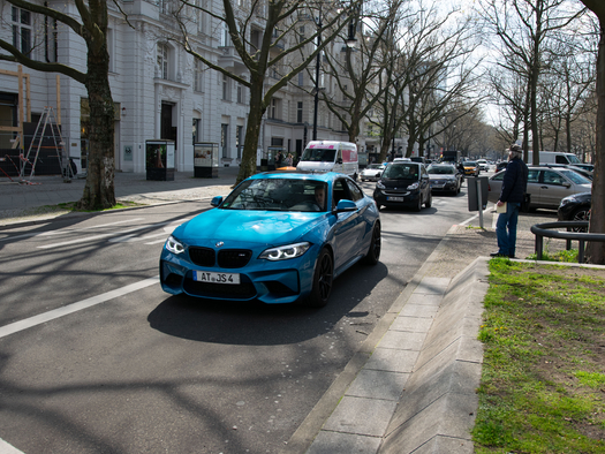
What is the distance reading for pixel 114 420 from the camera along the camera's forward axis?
3.55m

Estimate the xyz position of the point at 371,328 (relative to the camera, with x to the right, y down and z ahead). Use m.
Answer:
(0.69, 1.01, 5.61)

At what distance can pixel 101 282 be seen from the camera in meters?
7.02

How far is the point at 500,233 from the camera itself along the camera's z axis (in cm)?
895

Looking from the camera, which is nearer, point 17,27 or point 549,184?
point 549,184

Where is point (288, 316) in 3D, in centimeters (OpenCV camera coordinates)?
(-14, 92, 588)

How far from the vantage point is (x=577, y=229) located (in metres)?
11.9

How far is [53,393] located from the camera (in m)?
3.90

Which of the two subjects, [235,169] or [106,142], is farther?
[235,169]

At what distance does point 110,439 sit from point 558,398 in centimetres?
263

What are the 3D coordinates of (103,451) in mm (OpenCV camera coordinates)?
(-1115, 1255, 3197)

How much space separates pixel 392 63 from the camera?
131 ft

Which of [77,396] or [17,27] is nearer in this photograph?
[77,396]

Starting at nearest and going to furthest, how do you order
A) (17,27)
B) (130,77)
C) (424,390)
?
(424,390), (17,27), (130,77)

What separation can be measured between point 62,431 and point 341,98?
258ft

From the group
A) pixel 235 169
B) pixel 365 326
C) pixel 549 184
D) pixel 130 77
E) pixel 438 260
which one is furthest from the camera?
pixel 235 169

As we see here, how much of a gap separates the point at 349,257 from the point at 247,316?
1.98m

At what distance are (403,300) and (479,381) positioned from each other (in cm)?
319

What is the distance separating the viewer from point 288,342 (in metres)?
5.08

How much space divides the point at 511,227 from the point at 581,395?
238 inches

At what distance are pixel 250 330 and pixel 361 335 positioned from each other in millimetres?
1052

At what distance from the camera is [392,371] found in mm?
4374

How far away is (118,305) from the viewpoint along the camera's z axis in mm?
6045
